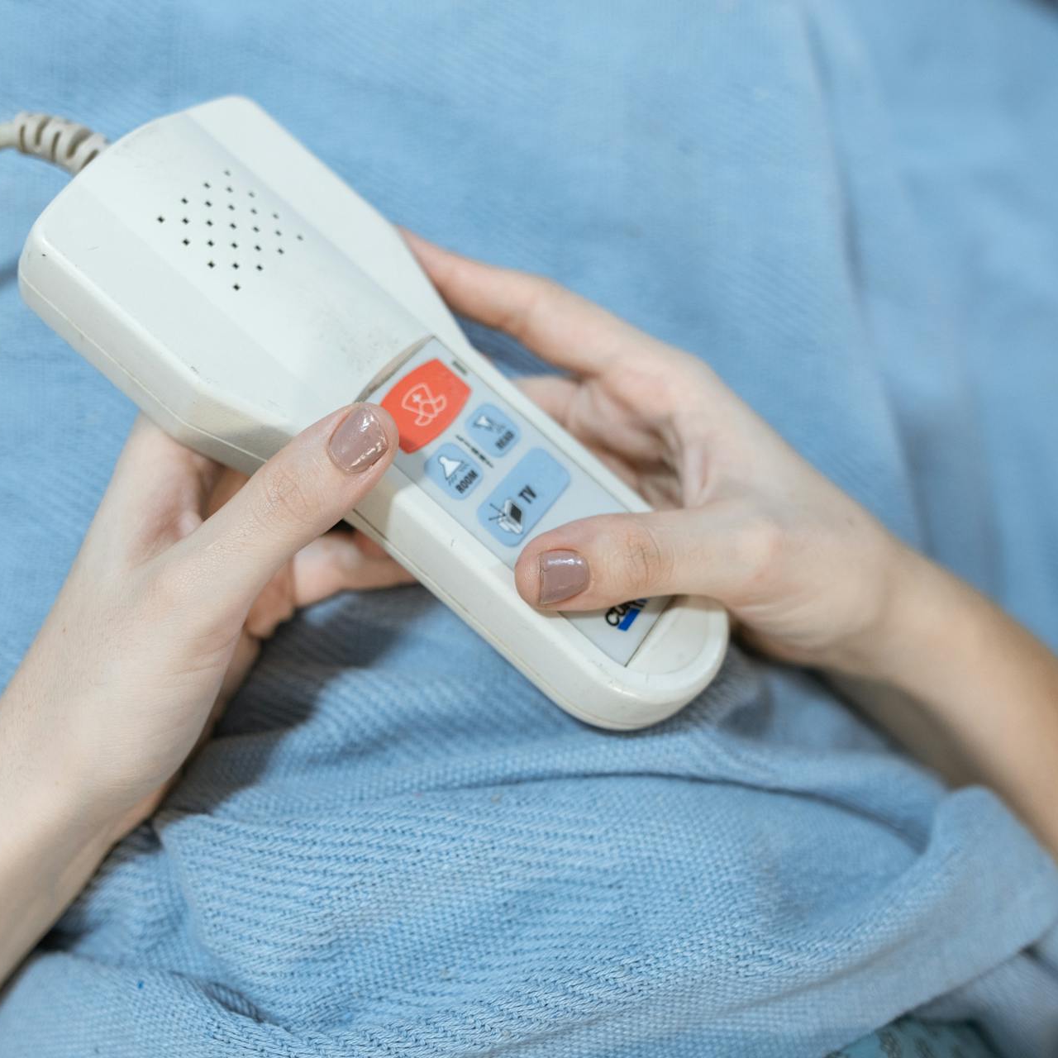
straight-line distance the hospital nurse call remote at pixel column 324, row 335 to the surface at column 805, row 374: 18.1 centimeters.
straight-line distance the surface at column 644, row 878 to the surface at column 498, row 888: 3.5 centimeters.
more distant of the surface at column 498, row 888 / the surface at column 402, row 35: The surface at column 402, row 35.
